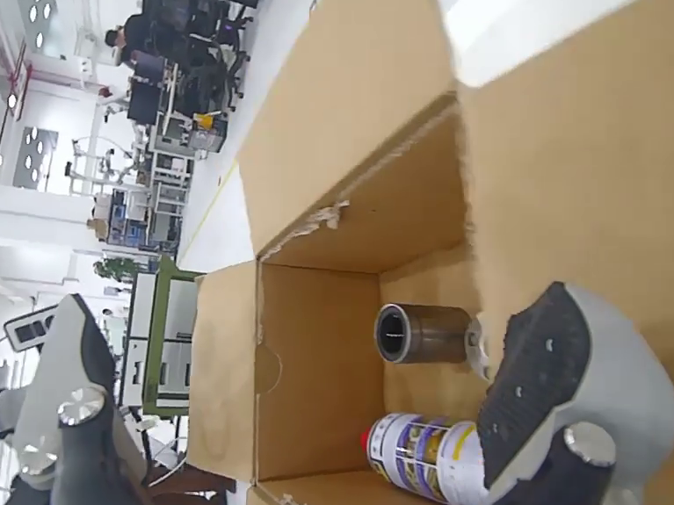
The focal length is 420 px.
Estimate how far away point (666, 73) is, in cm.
10.8
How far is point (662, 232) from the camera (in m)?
0.109
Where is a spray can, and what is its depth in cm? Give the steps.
Pixel: (434, 457)
Edge pixels: (422, 495), (433, 417)
Size in pixels = sqrt((433 - 422)**2 + (495 - 417)**2) = 79 px
True size ~ 5.9 cm
Distance from the camera = focal length * true size / size in pixels = 420 * 5.9 / 79 = 31.4 cm
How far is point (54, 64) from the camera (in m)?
6.072
